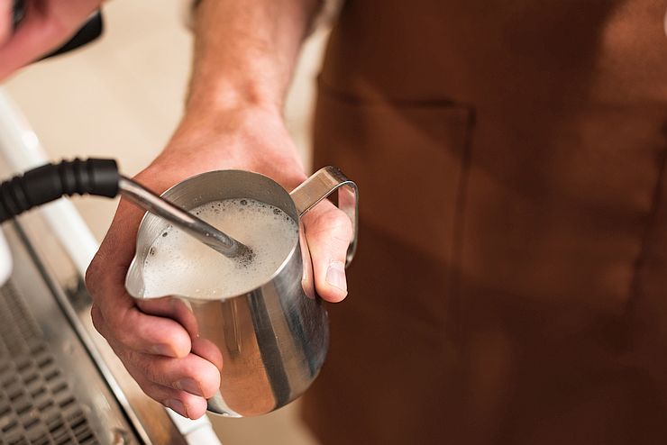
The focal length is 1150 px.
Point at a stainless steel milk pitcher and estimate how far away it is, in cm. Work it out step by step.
Position in the image: (266, 313)
Edges: (250, 172), (262, 412)
Apparent size = sqrt((262 - 250)^2 + (412 - 172)^2) = 240 px
True size ≈ 11.5 cm
Distance = focal length * true size / apparent size = 1150 * 11.5 / 240 = 55.1 cm
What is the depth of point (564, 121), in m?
0.64
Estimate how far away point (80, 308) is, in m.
0.66
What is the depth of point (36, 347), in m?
0.65
